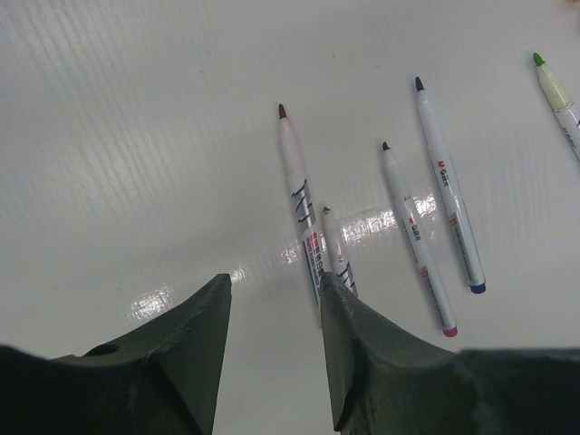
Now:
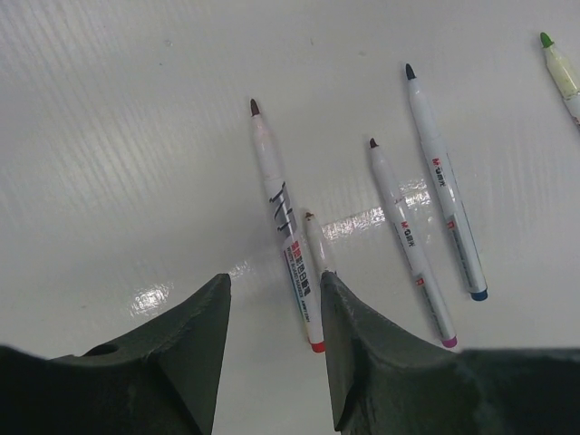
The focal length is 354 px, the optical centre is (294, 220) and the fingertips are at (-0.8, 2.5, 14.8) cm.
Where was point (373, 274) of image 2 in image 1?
[382, 265]
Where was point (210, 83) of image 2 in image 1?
[243, 89]
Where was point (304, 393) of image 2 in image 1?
[315, 382]
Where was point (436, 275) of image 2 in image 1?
[439, 268]
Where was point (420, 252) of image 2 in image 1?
[425, 246]
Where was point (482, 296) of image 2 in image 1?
[481, 289]
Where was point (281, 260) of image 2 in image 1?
[300, 250]
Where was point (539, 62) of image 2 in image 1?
[532, 78]
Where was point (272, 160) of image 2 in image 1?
[296, 158]
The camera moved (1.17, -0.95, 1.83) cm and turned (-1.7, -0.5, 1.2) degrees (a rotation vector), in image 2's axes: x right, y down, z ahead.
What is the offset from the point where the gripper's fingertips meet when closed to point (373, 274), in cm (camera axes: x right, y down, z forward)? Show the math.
Match in image 1: (382, 265)
Lens distortion: small
With the camera's turn undone = (382, 265) rotated by (1.7, 0.5, -1.2) degrees = (386, 253)
Parallax in y = 253 - 274 = -21 px
Pixels from centre = 253 - 220 = 33 px
Depth = (focal length · move down - pixels from centre · move ahead) / parallax = (354 · (-0.95) - 33 · 1.83) / (-21) = (-336.3 - 60.39) / (-21) = -396.69 / (-21) = 18.9 cm
Right of the camera = (x - centre x) · depth / focal length = (373 - 294) · 18.9 / 354 = 4.2 cm
Down from the camera = (y - centre y) · depth / focal length = (274 - 220) · 18.9 / 354 = 2.9 cm
Offset = (right, down, depth) - fingertips = (4.2, 2.9, 18.9) - (-0.8, 2.5, 14.8) = (5.0, 0.4, 4.1) cm
Between the fingers? no
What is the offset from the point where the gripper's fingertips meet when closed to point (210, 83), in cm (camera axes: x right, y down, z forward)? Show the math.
Match in image 1: (243, 89)
Lens distortion: small
With the camera's turn undone = (243, 89) rotated by (1.7, 0.5, -1.2) degrees = (243, 78)
Parallax in x = 243 - 210 = 33 px
Pixels from centre = 243 - 294 = -51 px
Depth = (focal length · move right - pixels from centre · move ahead) / parallax = (354 · 1.17 - (-51) · 1.83) / 33 = (414.18 - (-93.33)) / 33 = 507.51 / 33 = 15.4 cm
Right of the camera = (x - centre x) · depth / focal length = (210 - 294) · 15.4 / 354 = -3.7 cm
Down from the camera = (y - centre y) · depth / focal length = (83 - 220) · 15.4 / 354 = -6.0 cm
Offset = (right, down, depth) - fingertips = (-3.7, -6.0, 15.4) - (-0.8, 2.5, 14.8) = (-2.9, -8.5, 0.6) cm
Between the fingers? no
